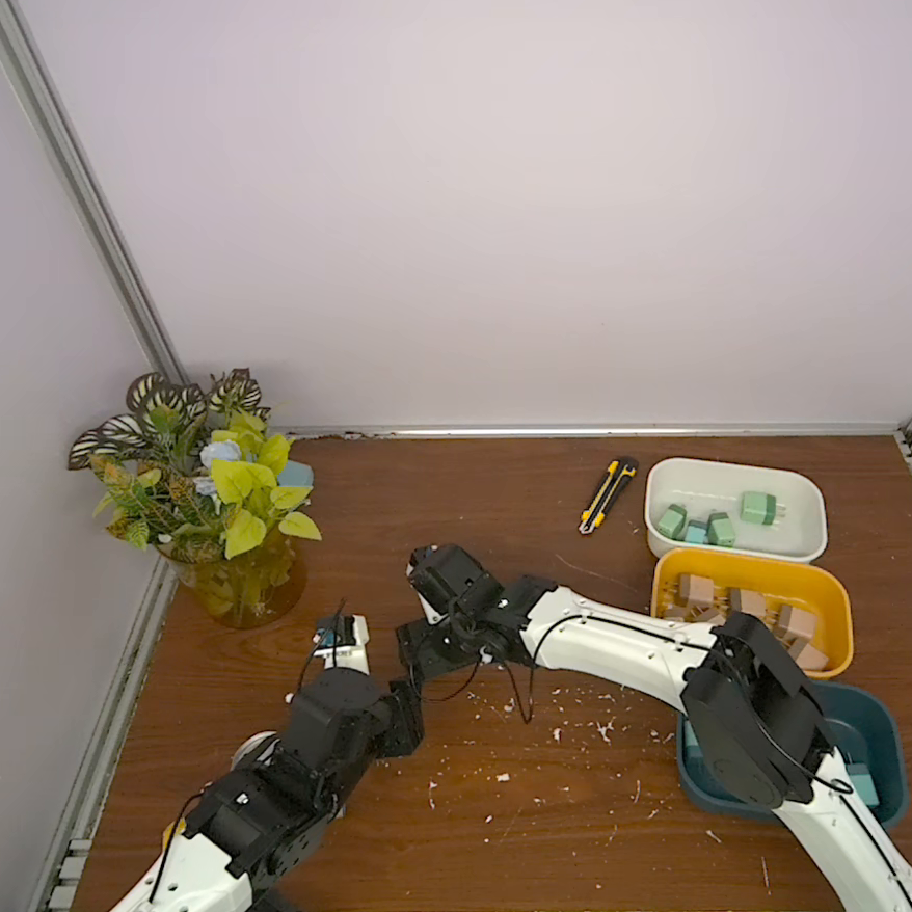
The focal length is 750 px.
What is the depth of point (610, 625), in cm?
64.2
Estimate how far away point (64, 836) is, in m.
0.895
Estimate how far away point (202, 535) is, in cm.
87.9
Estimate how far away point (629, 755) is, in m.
0.895
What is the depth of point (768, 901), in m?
0.794
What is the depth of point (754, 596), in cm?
100.7
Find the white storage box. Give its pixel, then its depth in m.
(725, 507), 1.111 m
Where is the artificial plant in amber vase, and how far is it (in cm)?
(221, 491), 81.9 cm
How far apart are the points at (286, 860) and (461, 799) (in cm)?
32.9
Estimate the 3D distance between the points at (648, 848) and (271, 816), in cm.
44.6
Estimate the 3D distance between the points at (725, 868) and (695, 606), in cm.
32.0
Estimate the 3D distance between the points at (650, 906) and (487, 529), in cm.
52.3
